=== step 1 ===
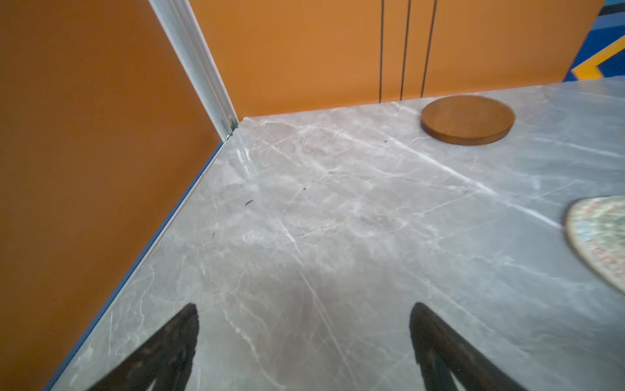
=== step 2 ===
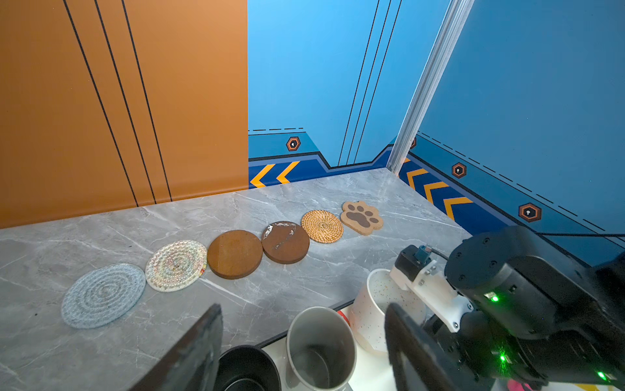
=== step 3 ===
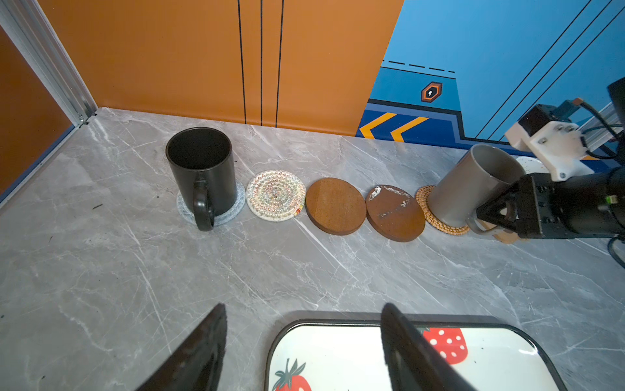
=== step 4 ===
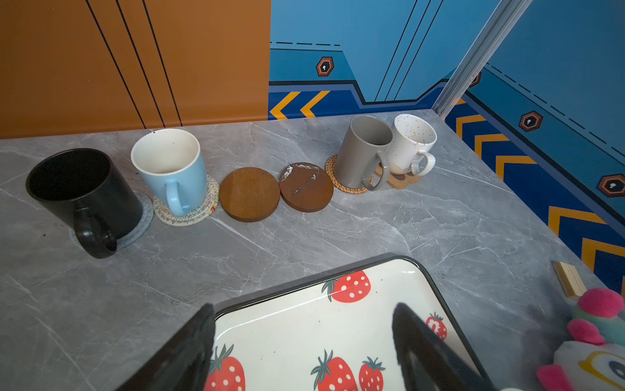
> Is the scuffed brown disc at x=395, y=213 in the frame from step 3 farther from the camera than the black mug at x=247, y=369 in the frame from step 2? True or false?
true
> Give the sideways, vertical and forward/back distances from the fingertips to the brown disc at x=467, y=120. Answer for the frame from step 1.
right by 22.6 centimetres, up by 3.6 centimetres, forward by 24.4 centimetres
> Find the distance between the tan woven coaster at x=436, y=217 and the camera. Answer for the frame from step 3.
about 39.5 centimetres
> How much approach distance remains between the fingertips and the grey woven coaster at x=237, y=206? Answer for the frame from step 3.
about 24.9 centimetres
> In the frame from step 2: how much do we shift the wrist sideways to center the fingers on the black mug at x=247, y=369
left by 7.1 centimetres
